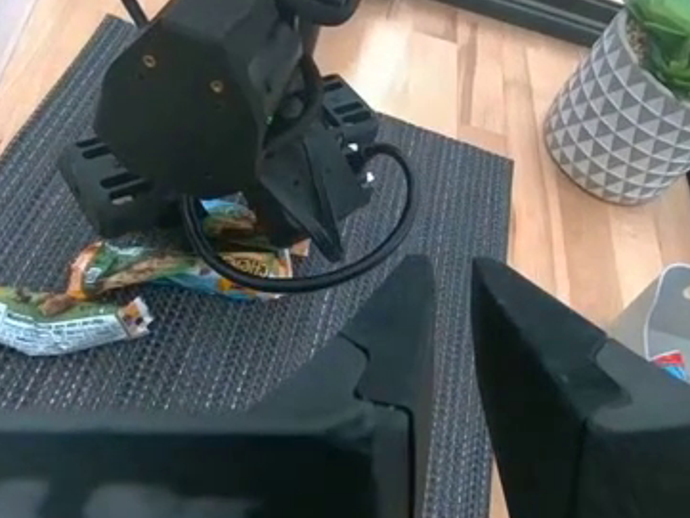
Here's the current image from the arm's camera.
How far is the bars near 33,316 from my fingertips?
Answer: 31.4 cm.
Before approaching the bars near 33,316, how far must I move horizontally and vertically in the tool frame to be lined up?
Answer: 20.5 cm to the left, 12.9 cm down.
